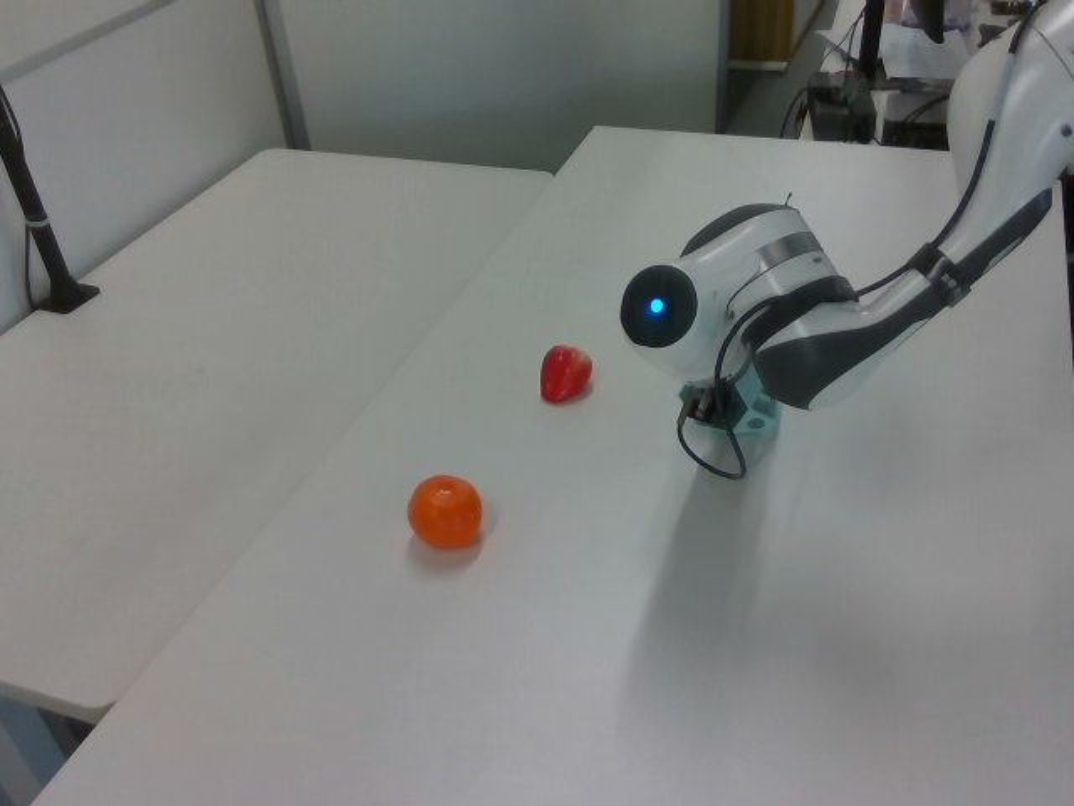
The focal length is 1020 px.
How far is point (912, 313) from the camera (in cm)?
79.3
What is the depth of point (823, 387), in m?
0.812
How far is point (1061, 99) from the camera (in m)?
0.740
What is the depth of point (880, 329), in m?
0.799
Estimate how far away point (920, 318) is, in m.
0.799
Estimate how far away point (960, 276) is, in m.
0.781
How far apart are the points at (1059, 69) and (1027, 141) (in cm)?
5.3
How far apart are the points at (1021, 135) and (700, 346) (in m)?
0.283
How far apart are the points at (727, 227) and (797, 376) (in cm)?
14.1
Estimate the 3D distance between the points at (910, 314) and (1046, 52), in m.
0.208
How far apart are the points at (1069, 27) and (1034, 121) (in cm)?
6.9
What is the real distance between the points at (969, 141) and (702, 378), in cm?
29.6
